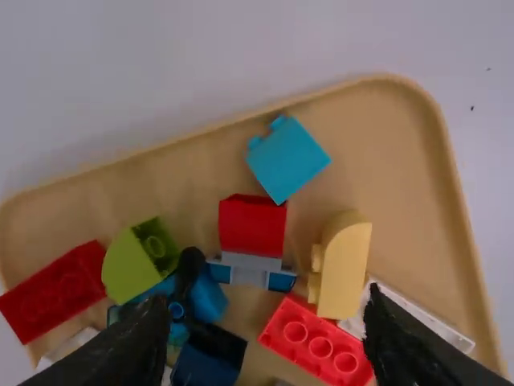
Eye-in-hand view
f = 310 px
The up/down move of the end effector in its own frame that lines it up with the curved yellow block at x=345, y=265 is 2.1 centimetres down.
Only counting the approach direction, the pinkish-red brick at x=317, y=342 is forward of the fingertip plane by 5.1 centimetres.
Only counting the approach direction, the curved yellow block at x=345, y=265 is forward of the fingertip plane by 4.7 centimetres.
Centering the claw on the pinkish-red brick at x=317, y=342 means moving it 3.0 centimetres to the right and 7.8 centimetres down.
